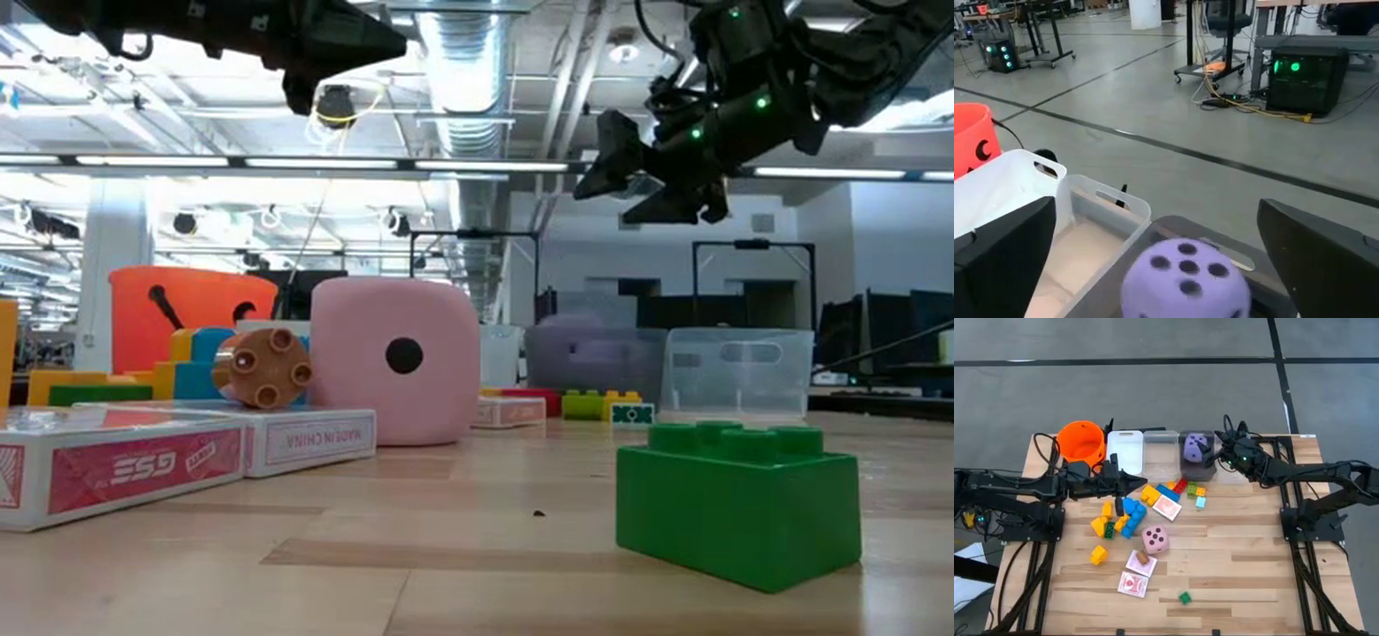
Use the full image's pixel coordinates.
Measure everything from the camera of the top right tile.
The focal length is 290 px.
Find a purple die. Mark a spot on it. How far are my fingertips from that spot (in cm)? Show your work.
Where the fingertips would meet: pixel (1159, 209), depth ≈ 10.9 cm
Purple die: pixel (1184, 276), depth ≈ 23.4 cm
Ahead = object depth - fingertip depth = 23.4 - 10.9 = 12.5 cm
Right of the fingertips ≈ 3.3 cm
Down from the fingertips ≈ 7.6 cm
Total distance = sqrt(ahead^2 + right^2 + down^2) = sqrt(12.5^2 + 3.3^2 + 7.6^2) = 15.0 cm
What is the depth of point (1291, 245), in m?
0.088
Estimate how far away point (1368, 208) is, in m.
1.472
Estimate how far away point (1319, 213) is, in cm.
148.5
